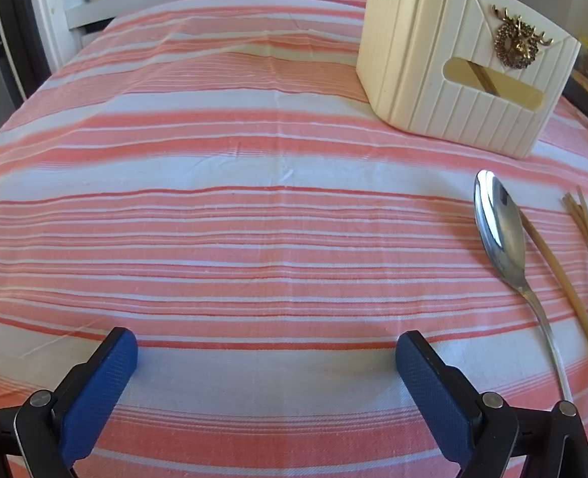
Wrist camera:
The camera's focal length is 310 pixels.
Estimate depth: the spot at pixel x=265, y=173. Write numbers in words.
sixteen centimetres

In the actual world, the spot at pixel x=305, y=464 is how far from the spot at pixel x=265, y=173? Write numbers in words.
fourteen centimetres

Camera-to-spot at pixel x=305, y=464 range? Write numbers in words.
eight centimetres

